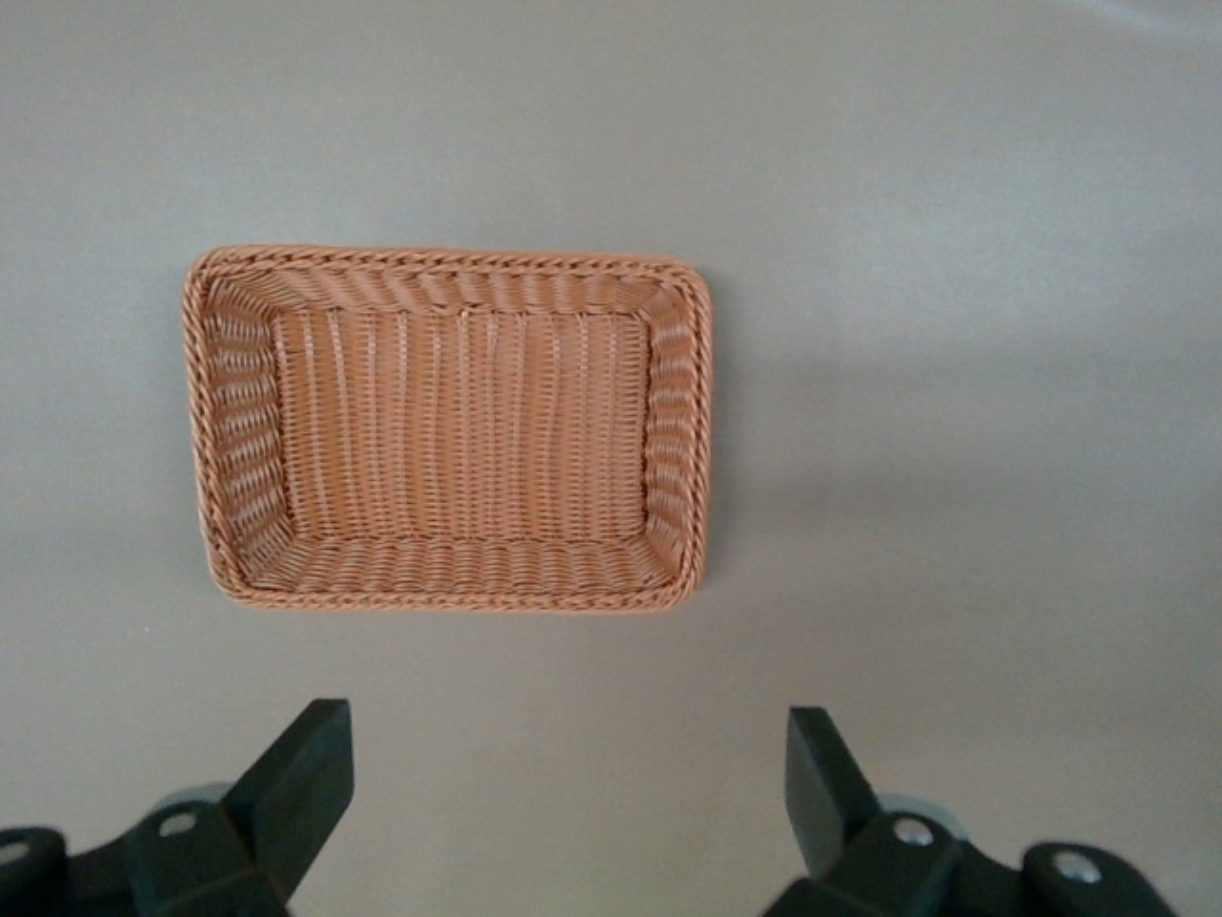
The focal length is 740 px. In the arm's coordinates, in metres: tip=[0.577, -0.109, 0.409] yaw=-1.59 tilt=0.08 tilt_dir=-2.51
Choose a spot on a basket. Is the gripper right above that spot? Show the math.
Basket: pixel (434, 428)
Where the gripper would land: (576, 466)
Error right in the picture ≈ -0.106 m
Error up in the picture ≈ 0.032 m
Picture right, in the arm's axes = (cos(yaw), sin(yaw)) = (cos(-1.59), sin(-1.59)) = (-0.019, -1.000)
Picture up, in the arm's axes = (-sin(yaw), cos(yaw)) = (1.000, -0.019)
Move = error right · picture right + error up · picture up = -0.106 · (-0.019, -1.000) + 0.032 · (1.000, -0.019) = (0.034, 0.105) m
New position = tip + move = (0.577, -0.109) + (0.034, 0.105) = (0.611, -0.004) m
Length of the move = √(0.034² + 0.105²) = 0.110 m
Lined up (within 0.02 m)? 0.110 ≥ 0.02, so no
